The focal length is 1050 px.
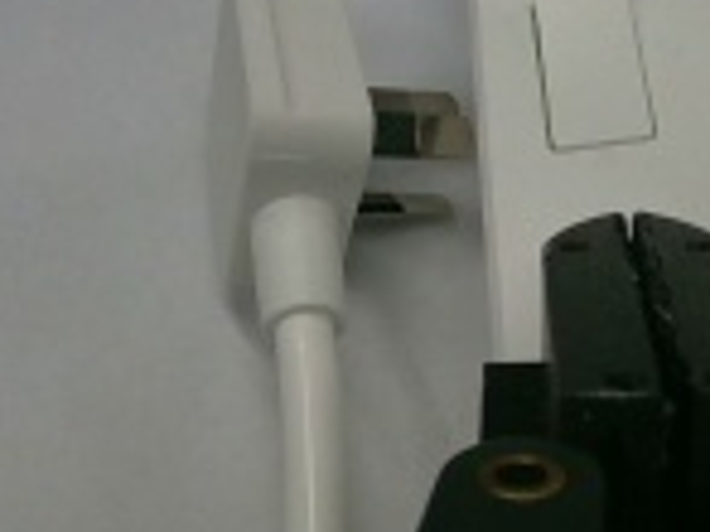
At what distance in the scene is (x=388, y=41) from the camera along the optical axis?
0.613ft

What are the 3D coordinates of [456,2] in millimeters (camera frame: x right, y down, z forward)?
(19, -48, 189)

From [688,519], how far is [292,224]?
7.3 cm

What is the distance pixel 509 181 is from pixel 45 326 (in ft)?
0.25

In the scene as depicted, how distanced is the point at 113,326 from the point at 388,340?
4.2cm

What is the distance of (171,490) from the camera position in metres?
0.14

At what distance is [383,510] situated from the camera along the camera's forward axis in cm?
13.5

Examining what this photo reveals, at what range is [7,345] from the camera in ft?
0.54

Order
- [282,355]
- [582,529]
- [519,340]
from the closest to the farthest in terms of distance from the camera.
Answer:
[582,529] < [519,340] < [282,355]

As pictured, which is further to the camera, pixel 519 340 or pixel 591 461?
pixel 519 340

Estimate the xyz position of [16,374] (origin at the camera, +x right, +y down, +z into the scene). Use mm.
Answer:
(-47, 16, 162)

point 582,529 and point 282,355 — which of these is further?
point 282,355

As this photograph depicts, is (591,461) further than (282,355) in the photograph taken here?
No

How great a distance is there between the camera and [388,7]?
193mm

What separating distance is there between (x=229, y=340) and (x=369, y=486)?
3.2cm

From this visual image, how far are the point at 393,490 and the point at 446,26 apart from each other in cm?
8.8

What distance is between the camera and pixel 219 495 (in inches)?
5.61

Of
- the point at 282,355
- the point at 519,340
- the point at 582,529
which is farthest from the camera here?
the point at 282,355

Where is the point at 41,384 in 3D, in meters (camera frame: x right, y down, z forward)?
(-0.044, 0.017, 0.160)

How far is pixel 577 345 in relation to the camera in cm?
8.0

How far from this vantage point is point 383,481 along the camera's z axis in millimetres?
137

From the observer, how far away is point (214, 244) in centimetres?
16.8
